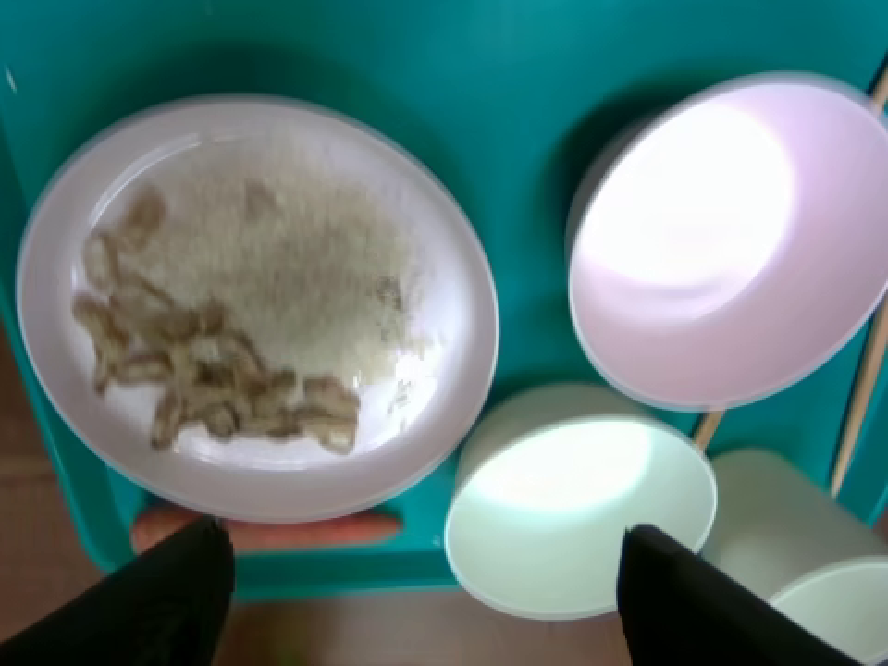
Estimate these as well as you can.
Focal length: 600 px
Prompt: I'm about to grab the white bowl seen at 250,480. How wide is it (inches)? Tell me briefly.
Response: 7.2 in wide.

Prompt: Find the depth of the white bowl seen at 250,480. [inches] Answer in a sentence.
Response: It's about 11.1 in away.

